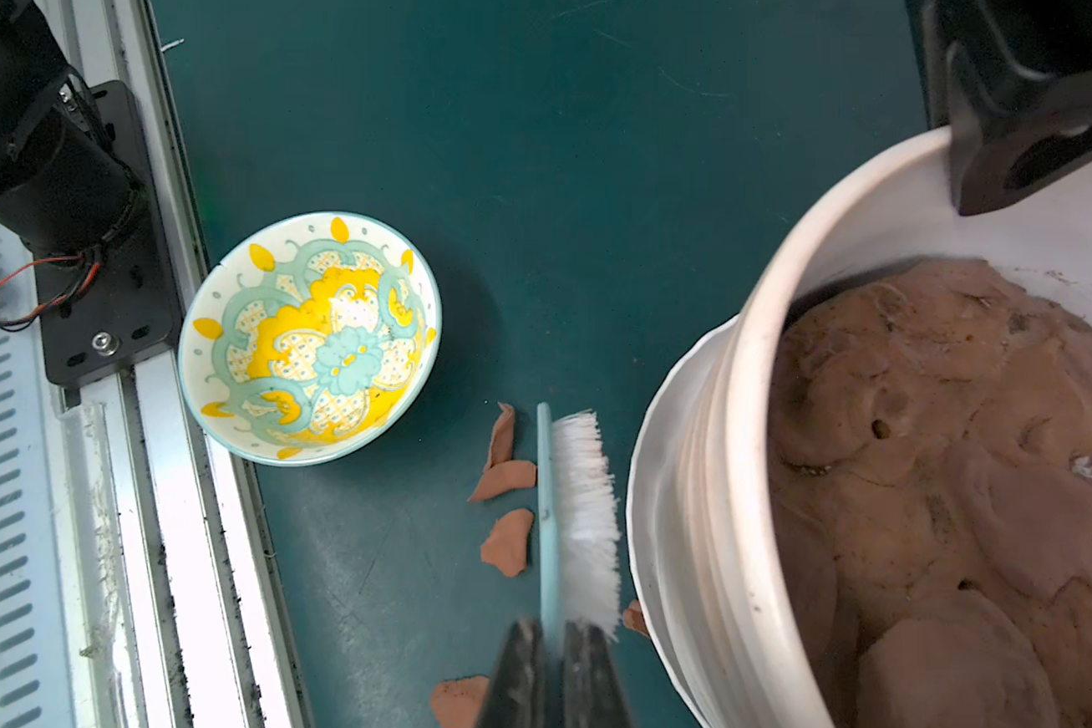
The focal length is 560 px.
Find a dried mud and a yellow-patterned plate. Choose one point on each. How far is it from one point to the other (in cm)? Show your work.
Dried mud: pixel (504, 540), depth ≈ 29.0 cm
Yellow-patterned plate: pixel (192, 363), depth ≈ 28.4 cm
Offset across the image ≈ 17.9 cm
Depth offset = 29.0 - 28.4 = 0.6 cm
Distance = sqrt(offset across the image^2 + depth offset^2) = sqrt(17.9^2 + 0.6^2) = 17.9 cm
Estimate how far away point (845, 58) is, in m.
0.403
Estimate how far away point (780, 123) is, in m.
0.383
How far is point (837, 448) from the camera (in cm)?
17.3
